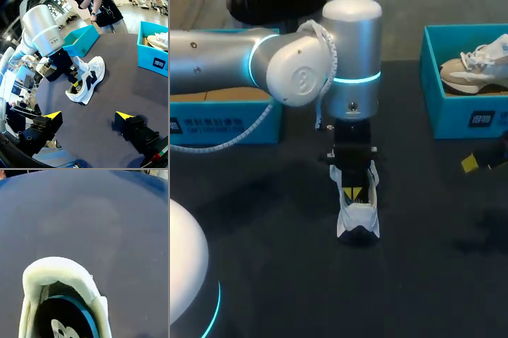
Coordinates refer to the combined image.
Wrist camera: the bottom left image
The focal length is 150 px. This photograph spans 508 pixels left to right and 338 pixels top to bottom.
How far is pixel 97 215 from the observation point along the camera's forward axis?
268 millimetres

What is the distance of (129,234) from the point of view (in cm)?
24.7

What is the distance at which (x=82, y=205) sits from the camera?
0.928ft

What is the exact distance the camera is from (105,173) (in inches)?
13.88

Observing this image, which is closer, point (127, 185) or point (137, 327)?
point (137, 327)

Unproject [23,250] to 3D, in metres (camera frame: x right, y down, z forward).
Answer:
(-0.099, -0.008, 0.231)

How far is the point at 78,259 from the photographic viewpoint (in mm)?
222

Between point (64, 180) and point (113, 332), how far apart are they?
341 mm

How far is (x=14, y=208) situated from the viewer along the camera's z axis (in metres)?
0.286

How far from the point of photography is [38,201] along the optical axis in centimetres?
29.3

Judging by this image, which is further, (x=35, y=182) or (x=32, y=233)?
(x=35, y=182)

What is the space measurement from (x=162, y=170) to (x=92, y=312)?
134.2cm

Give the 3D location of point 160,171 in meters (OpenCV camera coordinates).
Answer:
(0.638, -0.739, 1.004)

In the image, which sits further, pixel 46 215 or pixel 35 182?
pixel 35 182

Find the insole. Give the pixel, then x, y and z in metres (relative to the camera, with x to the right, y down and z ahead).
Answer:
(62,321), at (-0.016, 0.050, 0.102)

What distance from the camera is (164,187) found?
340mm

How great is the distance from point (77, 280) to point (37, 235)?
0.610 feet

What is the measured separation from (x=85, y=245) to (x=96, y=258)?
0.029 m
